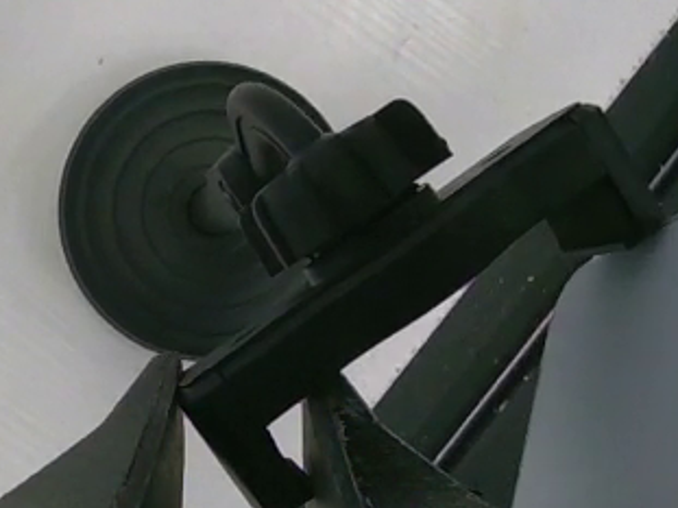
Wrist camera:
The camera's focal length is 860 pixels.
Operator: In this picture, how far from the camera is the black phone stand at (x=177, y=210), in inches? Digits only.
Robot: 12.7
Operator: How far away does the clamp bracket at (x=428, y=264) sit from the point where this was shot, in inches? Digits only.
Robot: 5.2
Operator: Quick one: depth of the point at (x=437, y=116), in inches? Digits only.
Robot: 13.5
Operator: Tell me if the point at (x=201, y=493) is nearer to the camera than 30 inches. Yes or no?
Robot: Yes
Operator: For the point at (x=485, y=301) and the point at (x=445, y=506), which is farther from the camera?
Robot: point at (x=485, y=301)
